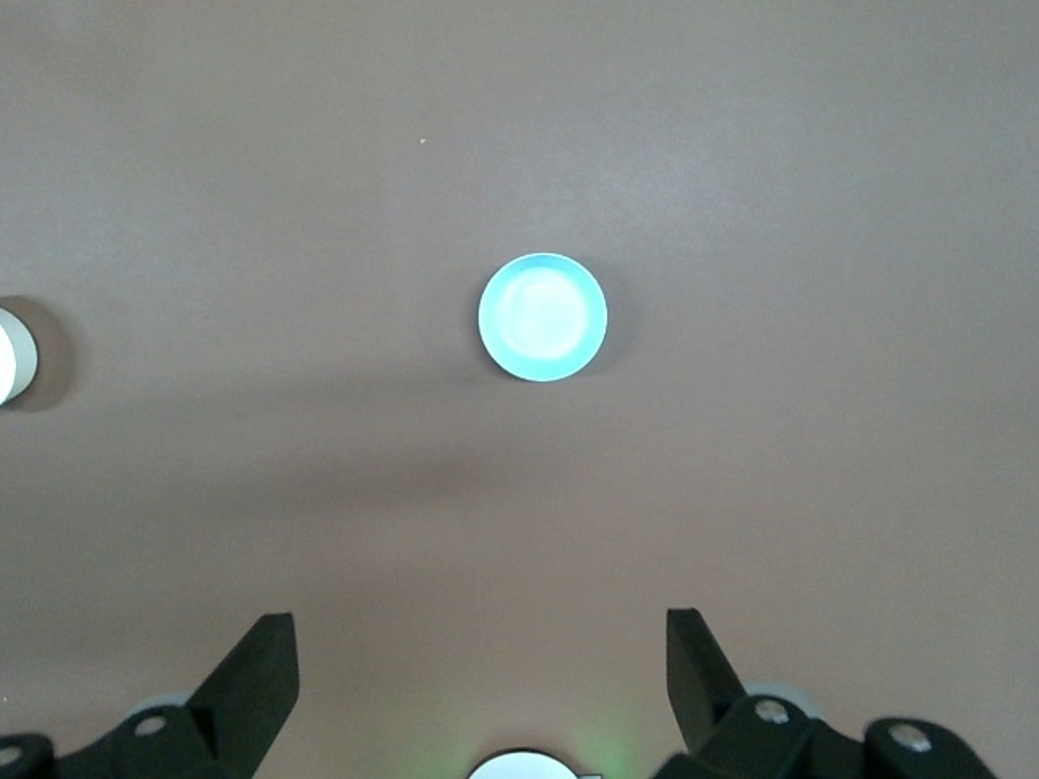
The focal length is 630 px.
1. will need to grip the blue bowl at pixel (x=544, y=317), how wide is it
A) 21.0 cm B) 60.6 cm C) 12.3 cm D) 35.6 cm
C)
2. Any idea how far the white bowl at pixel (x=13, y=356) is from the blue bowl at pixel (x=544, y=317)?
A) 50.7 cm B) 90.1 cm
A)
